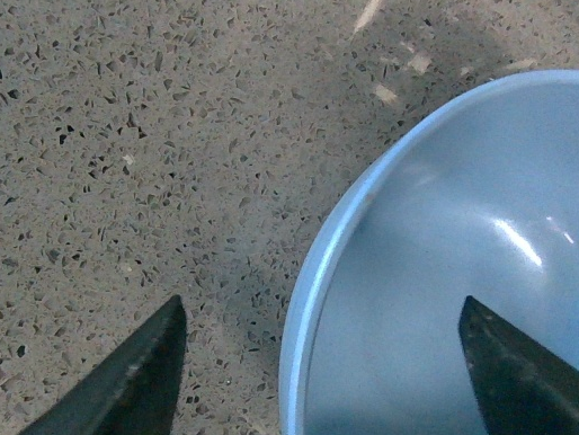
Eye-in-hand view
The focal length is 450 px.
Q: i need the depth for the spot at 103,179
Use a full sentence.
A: From the lens, the spot at 103,179 is about 12.0 cm away.
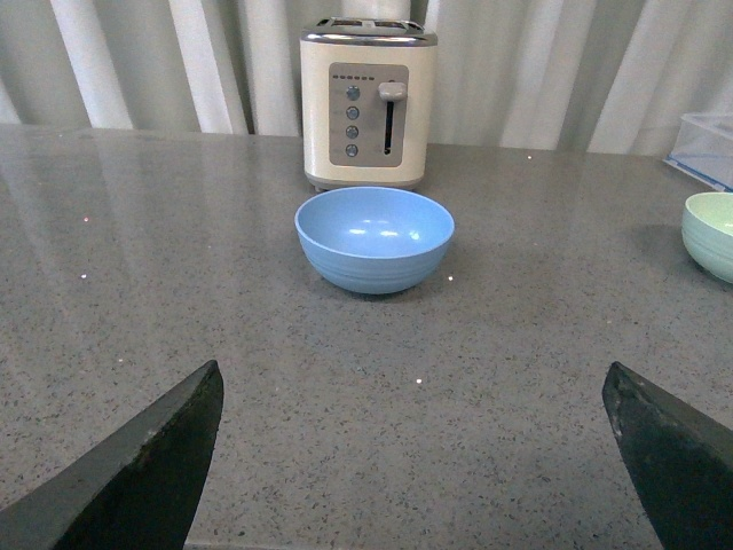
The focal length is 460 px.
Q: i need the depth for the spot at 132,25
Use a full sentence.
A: From the lens, the spot at 132,25 is about 70.8 cm away.
